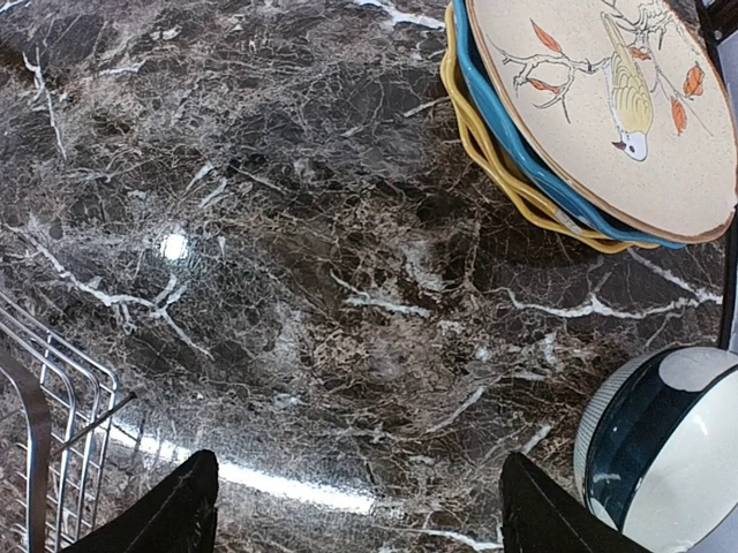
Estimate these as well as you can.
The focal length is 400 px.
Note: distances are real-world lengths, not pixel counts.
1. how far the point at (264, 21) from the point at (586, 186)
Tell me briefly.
Around 23.6 cm, point to point.
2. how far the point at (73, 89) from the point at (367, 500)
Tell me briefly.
Around 38.0 cm, point to point.
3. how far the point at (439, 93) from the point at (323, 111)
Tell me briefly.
Around 7.4 cm, point to point.
